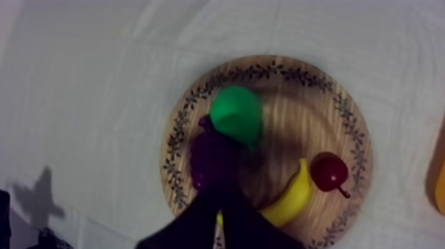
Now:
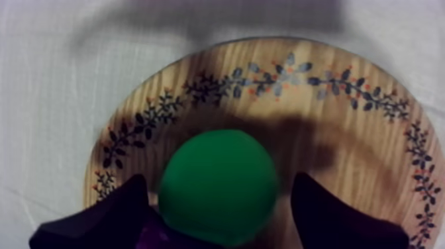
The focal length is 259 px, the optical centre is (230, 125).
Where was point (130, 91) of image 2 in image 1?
[202, 75]
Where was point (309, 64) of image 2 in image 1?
[281, 65]
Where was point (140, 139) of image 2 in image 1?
[205, 95]
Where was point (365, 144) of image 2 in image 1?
[311, 103]
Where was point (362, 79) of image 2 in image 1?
[306, 72]
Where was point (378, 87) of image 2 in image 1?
[315, 75]
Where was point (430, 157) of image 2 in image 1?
[352, 113]
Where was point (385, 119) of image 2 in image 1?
[320, 91]
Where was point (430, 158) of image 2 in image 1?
[352, 114]
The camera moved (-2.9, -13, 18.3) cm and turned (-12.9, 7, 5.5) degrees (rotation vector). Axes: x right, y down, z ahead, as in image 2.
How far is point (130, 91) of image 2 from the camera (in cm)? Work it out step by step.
Same point in image 1: (202, 75)
Lens distortion: too large to triangulate
Depth ≈ 16.8 cm
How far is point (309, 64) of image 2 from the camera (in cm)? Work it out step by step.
Same point in image 1: (281, 65)
Lens distortion: too large to triangulate
Depth ≈ 14.6 cm
